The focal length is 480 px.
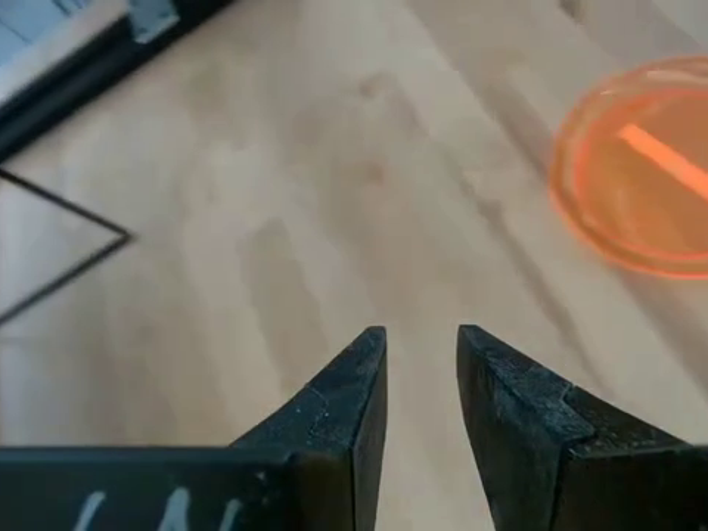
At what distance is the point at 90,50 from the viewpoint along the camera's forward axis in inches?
22.44

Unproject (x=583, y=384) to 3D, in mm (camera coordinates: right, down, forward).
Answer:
(135, 70, 273)

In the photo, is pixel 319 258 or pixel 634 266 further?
pixel 319 258

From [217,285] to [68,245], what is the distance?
199 millimetres

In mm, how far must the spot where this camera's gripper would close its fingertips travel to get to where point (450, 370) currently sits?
208

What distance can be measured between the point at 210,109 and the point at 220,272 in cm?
17.9

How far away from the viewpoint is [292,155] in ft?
1.38

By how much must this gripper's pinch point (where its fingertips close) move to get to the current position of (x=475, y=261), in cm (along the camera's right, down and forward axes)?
(6.8, -2.3, 21.5)

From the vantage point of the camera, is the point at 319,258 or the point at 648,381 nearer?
the point at 648,381

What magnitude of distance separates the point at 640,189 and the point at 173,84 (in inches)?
18.05

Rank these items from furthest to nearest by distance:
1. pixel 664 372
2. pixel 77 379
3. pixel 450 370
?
pixel 77 379 → pixel 450 370 → pixel 664 372

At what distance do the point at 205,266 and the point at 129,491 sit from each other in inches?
15.56

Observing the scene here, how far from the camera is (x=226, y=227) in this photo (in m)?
0.42

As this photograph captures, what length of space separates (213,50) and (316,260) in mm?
287

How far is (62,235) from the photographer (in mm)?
501

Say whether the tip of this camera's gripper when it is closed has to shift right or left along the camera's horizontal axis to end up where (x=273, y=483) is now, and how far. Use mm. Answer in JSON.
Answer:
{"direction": "left", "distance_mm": 22}

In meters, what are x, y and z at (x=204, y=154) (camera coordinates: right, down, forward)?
(-0.142, -0.106, 0.463)

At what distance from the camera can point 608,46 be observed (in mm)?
341

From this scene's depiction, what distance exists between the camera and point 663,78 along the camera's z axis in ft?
1.03

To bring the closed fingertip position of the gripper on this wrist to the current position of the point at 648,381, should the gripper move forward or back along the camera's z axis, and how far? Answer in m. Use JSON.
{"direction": "forward", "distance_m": 0.152}

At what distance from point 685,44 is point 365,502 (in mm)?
384

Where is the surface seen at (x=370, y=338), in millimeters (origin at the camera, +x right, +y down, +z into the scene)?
(4, 15, 96)

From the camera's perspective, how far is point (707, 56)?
0.31 m

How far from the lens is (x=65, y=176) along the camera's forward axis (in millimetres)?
534

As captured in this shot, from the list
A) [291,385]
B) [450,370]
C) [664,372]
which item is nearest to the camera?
[664,372]

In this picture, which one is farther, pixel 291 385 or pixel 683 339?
pixel 291 385

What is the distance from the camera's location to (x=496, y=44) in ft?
1.24
